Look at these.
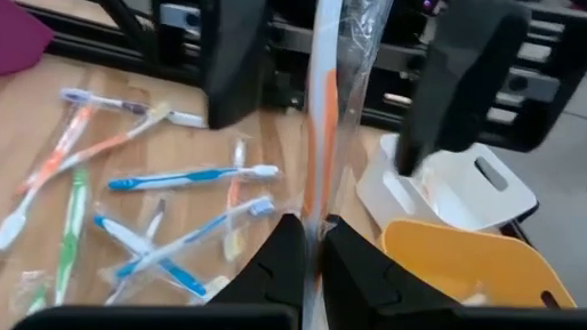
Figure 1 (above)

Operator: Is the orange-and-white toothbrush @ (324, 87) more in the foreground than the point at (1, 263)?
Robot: yes
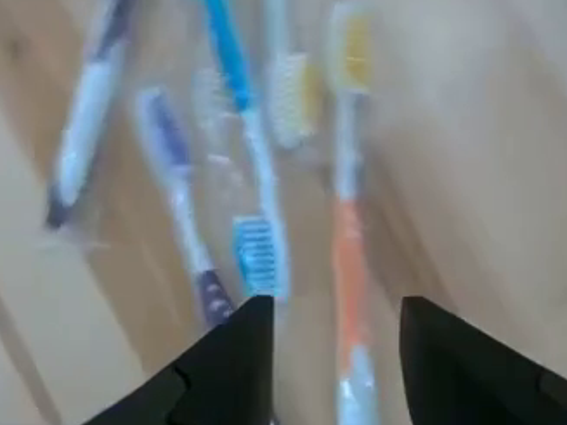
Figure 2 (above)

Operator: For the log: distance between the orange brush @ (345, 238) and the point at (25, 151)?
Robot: approx. 4.7 inches
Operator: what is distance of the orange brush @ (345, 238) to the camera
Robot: approx. 7.7 inches
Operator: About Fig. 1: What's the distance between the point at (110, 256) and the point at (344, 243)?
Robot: approx. 11.2 inches
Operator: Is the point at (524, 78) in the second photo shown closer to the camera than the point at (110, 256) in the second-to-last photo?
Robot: yes
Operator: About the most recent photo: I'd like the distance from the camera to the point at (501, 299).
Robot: approx. 7.6 inches
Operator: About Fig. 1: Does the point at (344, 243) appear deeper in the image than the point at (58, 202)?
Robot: no
